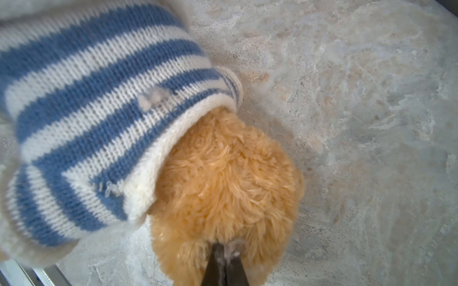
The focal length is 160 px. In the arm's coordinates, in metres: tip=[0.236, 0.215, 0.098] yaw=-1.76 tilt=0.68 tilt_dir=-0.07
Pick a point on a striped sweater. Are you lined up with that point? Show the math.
Striped sweater: at (110, 80)
Spot straight below the gripper: (226, 219)
Offset right in the image ≈ -0.043 m
Offset up in the image ≈ 0.074 m
Image right, in the arm's axes = (cos(yaw), sin(yaw)) = (cos(-1.76), sin(-1.76)) = (-0.188, -0.982)
Image up, in the arm's axes = (-sin(yaw), cos(yaw)) = (0.982, -0.188)
Move = offset right × image right + offset up × image up = -0.043 × (-0.188, -0.982) + 0.074 × (0.982, -0.188) = (0.081, 0.028) m
Target = tip + move = (0.236, 0.215) + (0.081, 0.028) = (0.317, 0.243) m
Distance to move = √(0.081² + 0.028²) = 0.086 m
Lined up (within 0.02 m)? 0.086 ≥ 0.02, so no
